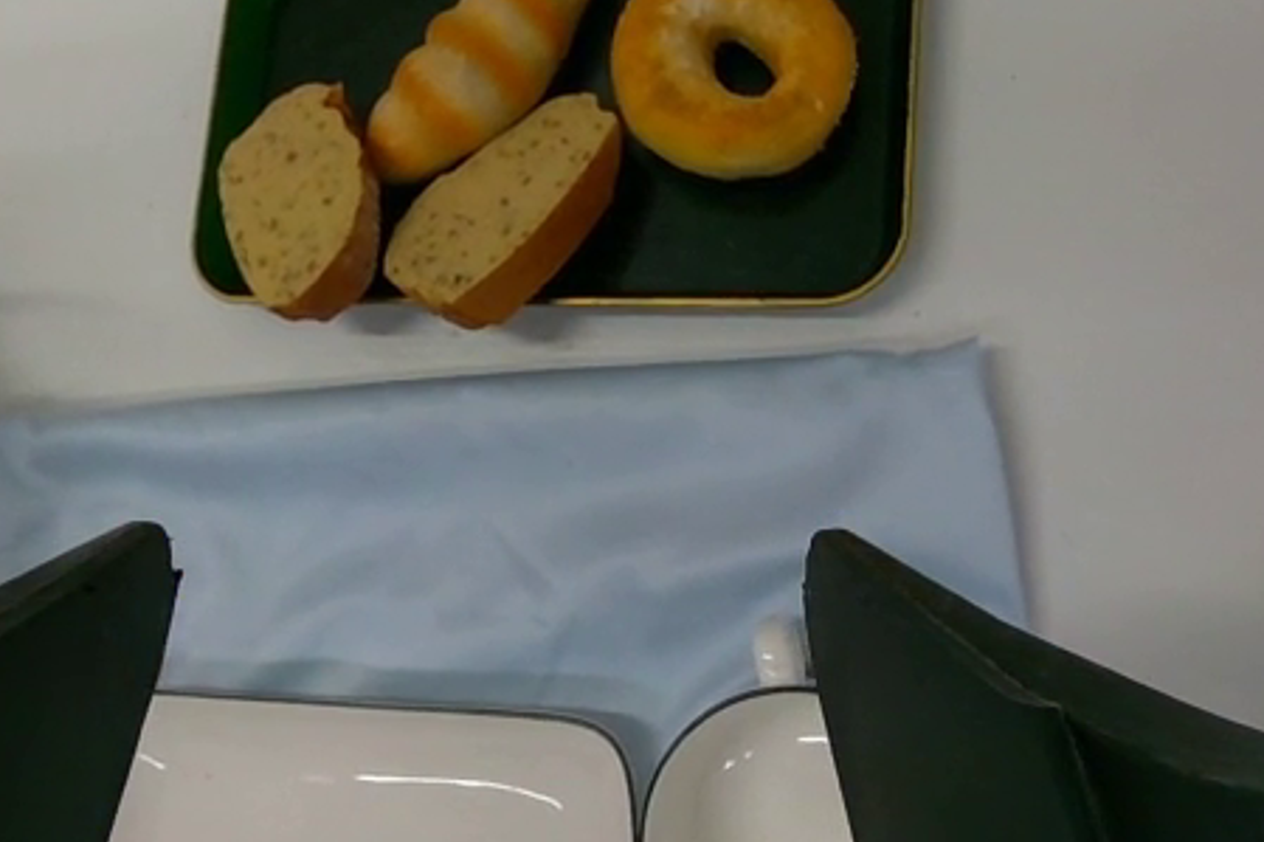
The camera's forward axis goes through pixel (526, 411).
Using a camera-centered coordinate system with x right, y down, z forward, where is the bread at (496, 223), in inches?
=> (-0.4, -2.8, 16.6)
